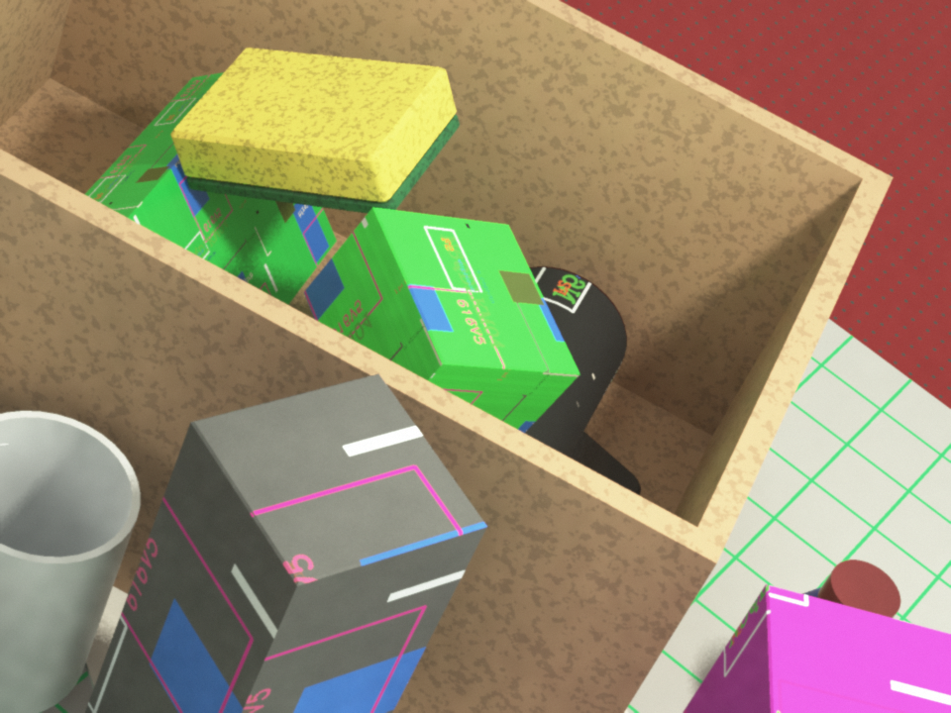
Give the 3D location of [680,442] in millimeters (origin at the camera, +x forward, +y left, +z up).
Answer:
(1133, -95, -40)

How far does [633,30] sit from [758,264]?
178.5cm

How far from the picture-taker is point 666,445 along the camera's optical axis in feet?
3.702

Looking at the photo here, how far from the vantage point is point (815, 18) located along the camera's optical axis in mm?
2970

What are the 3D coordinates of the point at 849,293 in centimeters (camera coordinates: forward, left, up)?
(262.0, -40.1, 6.7)

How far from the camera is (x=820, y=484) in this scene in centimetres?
115.1

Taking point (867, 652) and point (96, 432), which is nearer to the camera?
point (867, 652)

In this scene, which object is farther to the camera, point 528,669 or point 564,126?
point 564,126

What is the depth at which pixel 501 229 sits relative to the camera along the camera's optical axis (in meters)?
0.999

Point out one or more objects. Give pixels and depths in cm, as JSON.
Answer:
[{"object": "sponge", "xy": [317, 130], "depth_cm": 97.6}]

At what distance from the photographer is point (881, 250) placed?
105.97 inches

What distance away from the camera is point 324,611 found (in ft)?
2.526

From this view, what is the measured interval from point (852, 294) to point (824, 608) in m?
1.838

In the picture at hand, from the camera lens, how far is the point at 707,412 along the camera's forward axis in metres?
1.136

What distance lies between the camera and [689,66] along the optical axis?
281.4 cm

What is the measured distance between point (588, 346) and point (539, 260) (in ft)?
0.234

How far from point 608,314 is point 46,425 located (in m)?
0.289

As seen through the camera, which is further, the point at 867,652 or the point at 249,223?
the point at 249,223
